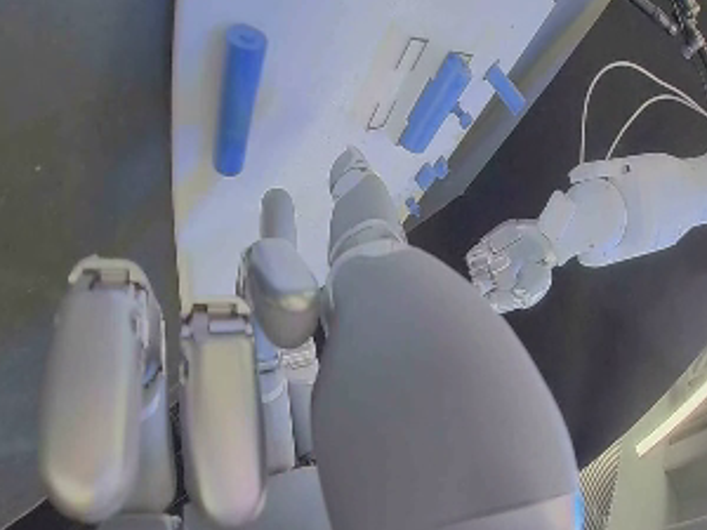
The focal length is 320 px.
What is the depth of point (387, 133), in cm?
20.3
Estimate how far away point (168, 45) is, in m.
0.084
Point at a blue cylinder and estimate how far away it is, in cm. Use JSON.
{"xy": [246, 45], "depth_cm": 8.7}
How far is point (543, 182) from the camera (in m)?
0.690
